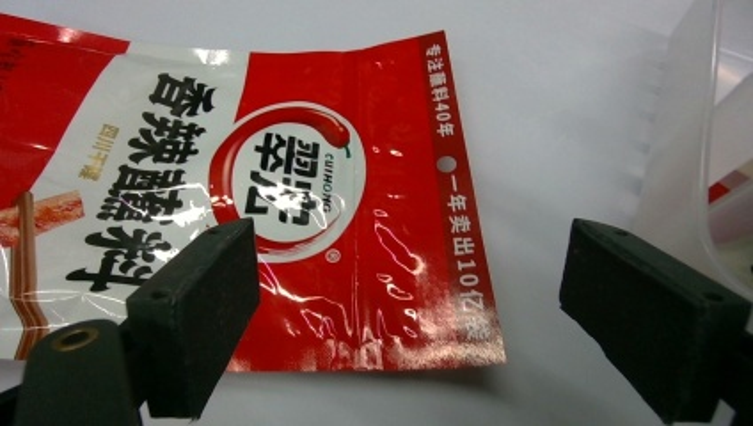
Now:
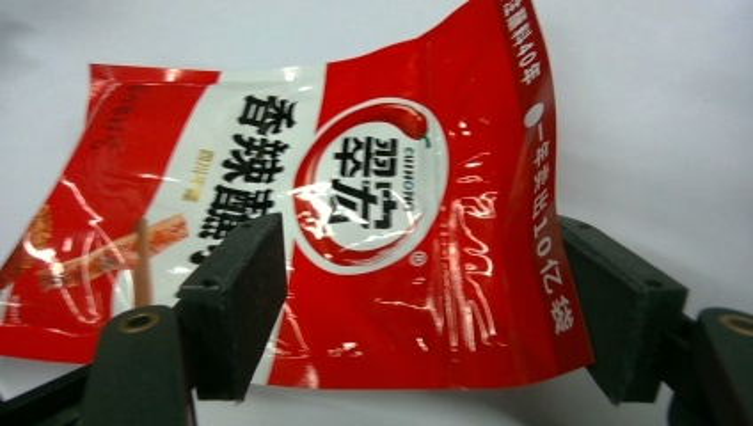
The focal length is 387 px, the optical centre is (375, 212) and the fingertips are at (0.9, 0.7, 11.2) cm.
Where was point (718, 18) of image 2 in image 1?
[581, 72]
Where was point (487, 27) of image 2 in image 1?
[411, 74]
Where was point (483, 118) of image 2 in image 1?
[402, 148]
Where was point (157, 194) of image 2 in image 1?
[46, 167]
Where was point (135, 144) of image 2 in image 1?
[20, 107]
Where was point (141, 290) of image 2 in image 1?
[21, 270]
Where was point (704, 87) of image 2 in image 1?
[568, 125]
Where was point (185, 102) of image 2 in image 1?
[85, 68]
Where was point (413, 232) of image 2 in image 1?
[329, 231]
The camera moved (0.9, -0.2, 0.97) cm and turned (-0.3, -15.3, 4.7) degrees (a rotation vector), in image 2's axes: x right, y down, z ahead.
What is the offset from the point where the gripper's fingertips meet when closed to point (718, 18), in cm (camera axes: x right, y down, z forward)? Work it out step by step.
Same point in image 1: (581, 72)
Lens distortion: small
Without the rotation = (581, 72) rotated by (0.3, 15.3, -4.7) degrees = (724, 16)
Shift in x = 724 - 718 = 6 px, too small to triangulate
Estimated depth: about 17.7 cm
Right of the camera = (x - centre x) * depth / focal length = (718 - 375) * 17.7 / 387 = 15.7 cm
Down from the camera = (y - centre y) * depth / focal length = (18 - 212) * 17.7 / 387 = -8.9 cm
Offset = (right, down, depth) - fingertips = (15.7, -8.9, 17.7) - (0.9, 0.7, 11.2) = (14.8, -9.6, 6.5) cm
Between the fingers? no
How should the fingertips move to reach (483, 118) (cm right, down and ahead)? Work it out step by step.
Same point in image 1: (402, 148)
Lens distortion: too large to triangulate
Estimated depth: about 15.8 cm
Right of the camera = (x - centre x) * depth / focal length = (483 - 375) * 15.8 / 387 = 4.4 cm
Down from the camera = (y - centre y) * depth / focal length = (118 - 212) * 15.8 / 387 = -3.8 cm
Offset = (right, down, depth) - fingertips = (4.4, -3.8, 15.8) - (0.9, 0.7, 11.2) = (3.5, -4.5, 4.6) cm
Between the fingers? no
